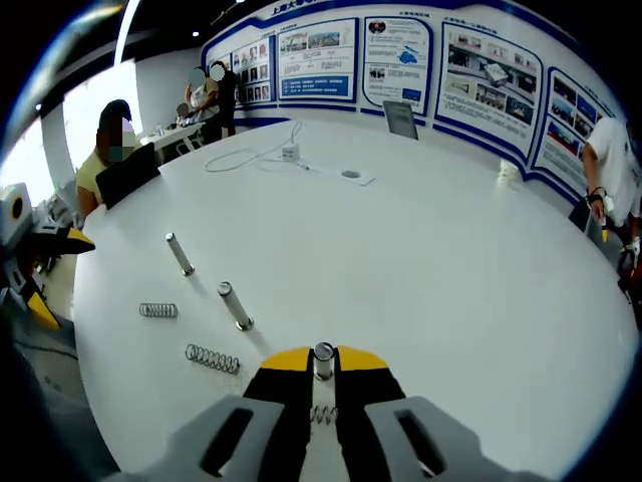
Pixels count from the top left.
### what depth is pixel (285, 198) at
Seen from the camera, pixel (285, 198) lies at a depth of 35.0 centimeters.

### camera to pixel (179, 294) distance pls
The depth of pixel (179, 294) is 19.7 centimeters.

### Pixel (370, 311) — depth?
The distance from the camera to pixel (370, 311) is 19.4 centimeters.

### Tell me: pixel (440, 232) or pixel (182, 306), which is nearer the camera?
Between pixel (440, 232) and pixel (182, 306), the one that comes first in depth is pixel (182, 306).

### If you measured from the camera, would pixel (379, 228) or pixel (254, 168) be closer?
Of pixel (379, 228) and pixel (254, 168), the lower depth value goes to pixel (379, 228).

